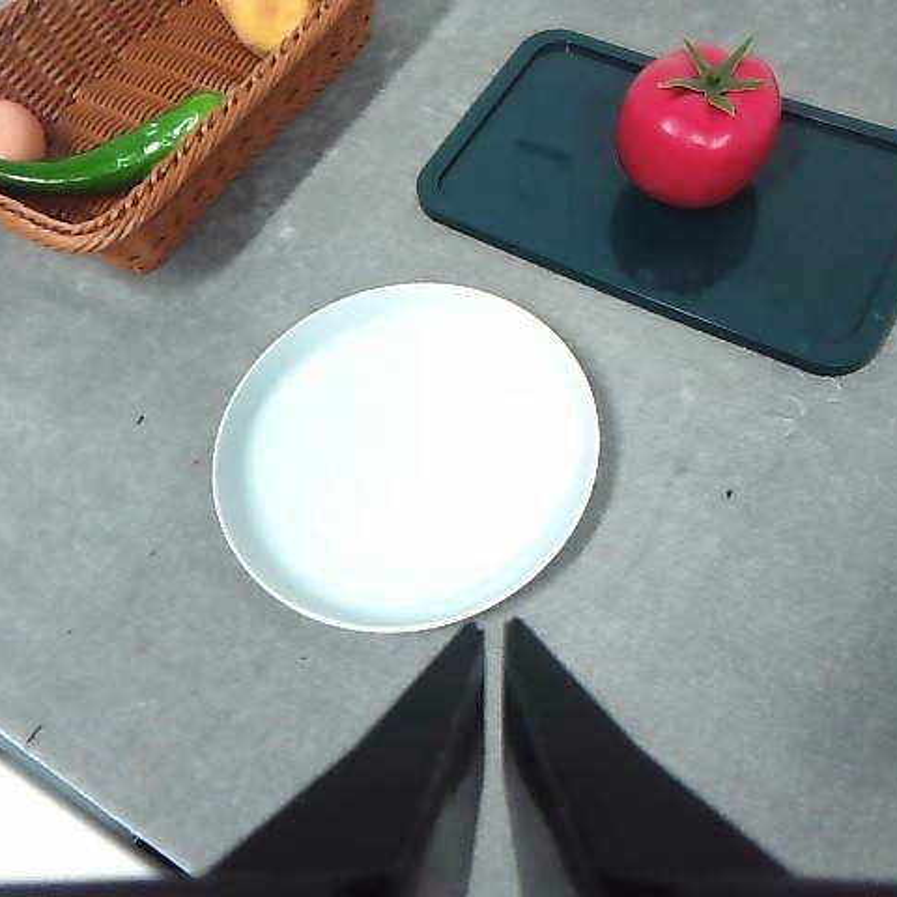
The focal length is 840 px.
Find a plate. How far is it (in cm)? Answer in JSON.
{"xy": [408, 456], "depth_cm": 41.3}
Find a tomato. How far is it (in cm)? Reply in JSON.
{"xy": [699, 124], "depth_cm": 41.3}
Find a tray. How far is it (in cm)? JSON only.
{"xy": [830, 223], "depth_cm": 45.2}
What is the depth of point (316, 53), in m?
0.509
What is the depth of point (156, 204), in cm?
43.2
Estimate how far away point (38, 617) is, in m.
0.398
